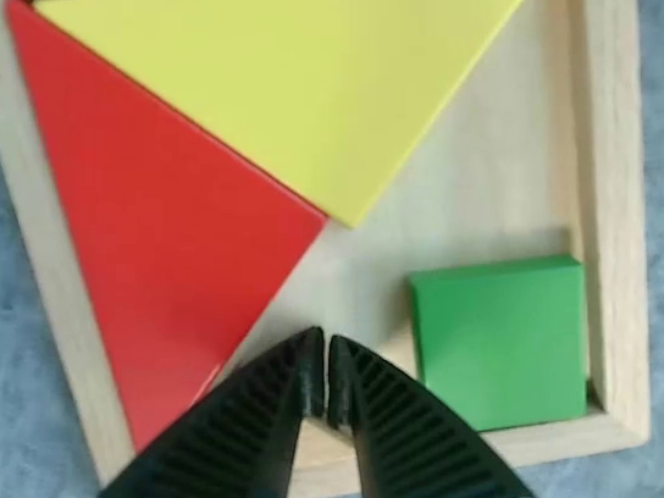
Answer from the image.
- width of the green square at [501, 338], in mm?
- Roughly 36 mm.
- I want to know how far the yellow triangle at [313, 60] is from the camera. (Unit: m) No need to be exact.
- It's 0.10 m away.
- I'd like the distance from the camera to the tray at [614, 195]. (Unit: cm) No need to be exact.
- 11 cm from the camera.
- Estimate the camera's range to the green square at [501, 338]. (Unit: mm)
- About 114 mm from the camera.
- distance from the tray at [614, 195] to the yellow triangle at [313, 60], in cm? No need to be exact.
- It's about 6 cm.
